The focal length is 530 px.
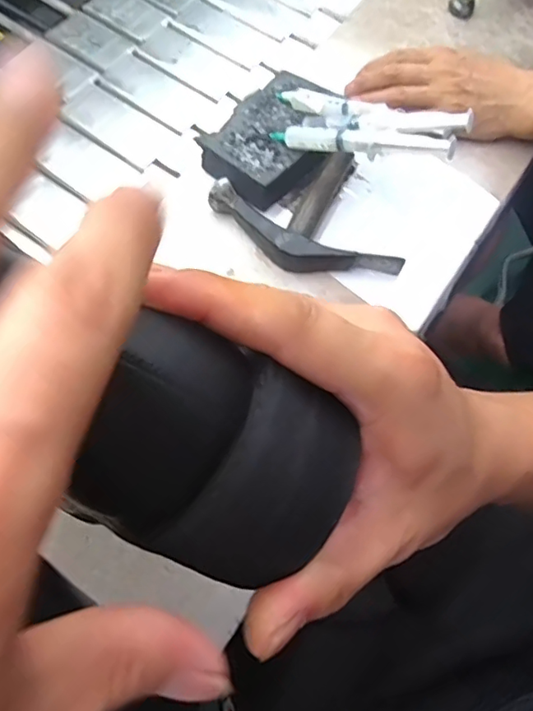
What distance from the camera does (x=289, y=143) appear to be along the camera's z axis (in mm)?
453

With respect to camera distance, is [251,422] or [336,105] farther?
[336,105]

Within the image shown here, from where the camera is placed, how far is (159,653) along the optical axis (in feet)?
0.406

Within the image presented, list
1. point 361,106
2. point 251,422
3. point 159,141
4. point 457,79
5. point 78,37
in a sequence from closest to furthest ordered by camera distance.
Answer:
1. point 251,422
2. point 361,106
3. point 457,79
4. point 159,141
5. point 78,37

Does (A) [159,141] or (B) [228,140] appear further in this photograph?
(A) [159,141]

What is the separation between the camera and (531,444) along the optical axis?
0.746ft

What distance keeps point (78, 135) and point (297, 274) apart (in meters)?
0.305

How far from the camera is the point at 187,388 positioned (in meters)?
0.143

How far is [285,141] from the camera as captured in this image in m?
0.456

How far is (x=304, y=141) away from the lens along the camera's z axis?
44.3 cm

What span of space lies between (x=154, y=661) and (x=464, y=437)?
12.3 cm

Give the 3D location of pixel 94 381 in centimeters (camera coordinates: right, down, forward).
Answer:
(-3.0, 0.4, 9.1)

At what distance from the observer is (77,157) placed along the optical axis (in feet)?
1.823

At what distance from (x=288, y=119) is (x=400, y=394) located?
382 mm

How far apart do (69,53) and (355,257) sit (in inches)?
17.46

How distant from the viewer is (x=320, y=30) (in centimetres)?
64.5

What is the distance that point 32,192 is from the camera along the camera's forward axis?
1.755 feet

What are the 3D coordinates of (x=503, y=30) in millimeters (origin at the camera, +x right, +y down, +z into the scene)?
(267, -366, 598)

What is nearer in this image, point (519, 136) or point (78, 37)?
point (519, 136)

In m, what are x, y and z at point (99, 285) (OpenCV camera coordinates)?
(-0.030, -0.013, 0.097)

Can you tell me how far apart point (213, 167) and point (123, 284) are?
401 mm

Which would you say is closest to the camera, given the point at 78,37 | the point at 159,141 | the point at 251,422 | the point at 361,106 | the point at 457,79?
the point at 251,422
